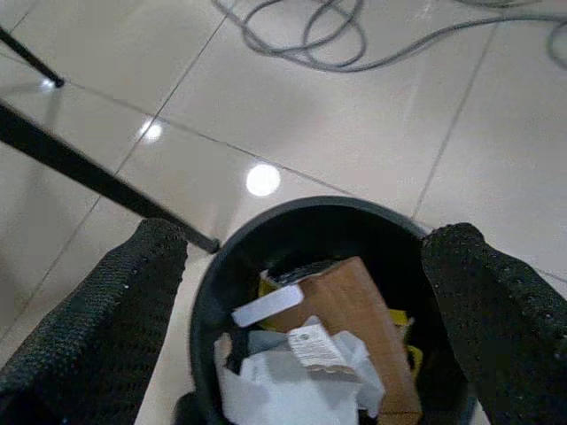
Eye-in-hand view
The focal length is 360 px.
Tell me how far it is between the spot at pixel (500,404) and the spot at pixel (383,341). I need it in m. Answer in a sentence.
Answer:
It's about 0.320 m.
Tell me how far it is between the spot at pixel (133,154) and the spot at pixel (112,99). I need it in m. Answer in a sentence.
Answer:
It's about 0.160 m.
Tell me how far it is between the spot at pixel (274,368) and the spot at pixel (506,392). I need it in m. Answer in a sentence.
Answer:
It's about 0.359 m.
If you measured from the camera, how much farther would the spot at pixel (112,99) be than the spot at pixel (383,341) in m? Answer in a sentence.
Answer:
The spot at pixel (112,99) is 0.417 m farther back.
